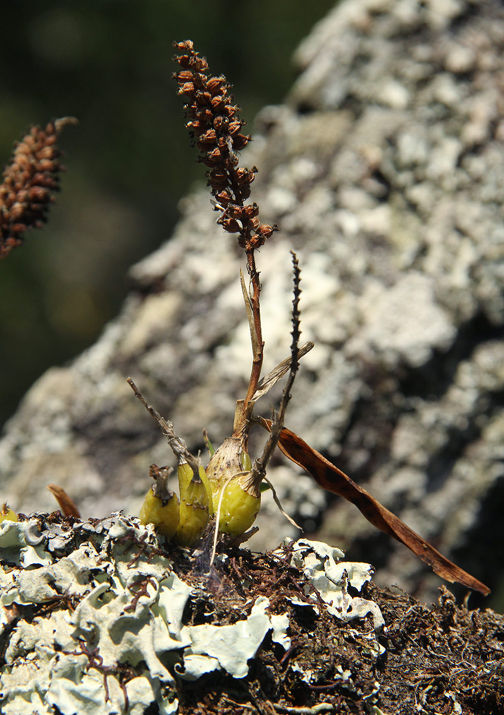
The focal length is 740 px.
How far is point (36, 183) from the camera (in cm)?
16.0
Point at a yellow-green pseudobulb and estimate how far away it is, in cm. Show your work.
Pixel: (236, 488)
Opposite edges: (227, 437), (239, 533)
Apparent span = sqrt((239 - 227)^2 + (533 - 437)^2) = 97 px
Real span: about 1.8 cm
Depth = focal length * real span / apparent span = 740 * 1.8 / 97 = 13.7 cm
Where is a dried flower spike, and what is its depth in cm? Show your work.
Pixel: (219, 144)
Opposite edges: (186, 40), (254, 247)
Apparent span = sqrt((254 - 186)^2 + (247 - 40)^2) = 218 px
Real span: about 3.9 cm
Depth = focal length * real span / apparent span = 740 * 3.9 / 218 = 13.2 cm
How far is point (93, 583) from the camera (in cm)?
12.9
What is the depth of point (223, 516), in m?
0.136
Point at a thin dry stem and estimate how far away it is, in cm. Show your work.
Pixel: (290, 382)
Opposite edges: (260, 480), (294, 253)
Apparent span = sqrt((294 - 260)^2 + (480 - 253)^2) = 230 px
Real span: about 4.1 cm
Depth = focal length * real span / apparent span = 740 * 4.1 / 230 = 13.2 cm
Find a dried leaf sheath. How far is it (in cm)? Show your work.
Pixel: (370, 507)
Opposite edges: (258, 419), (486, 593)
Apparent span = sqrt((486 - 258)^2 + (593 - 419)^2) = 287 px
Real span: about 5.8 cm
Depth = focal length * real span / apparent span = 740 * 5.8 / 287 = 15.0 cm
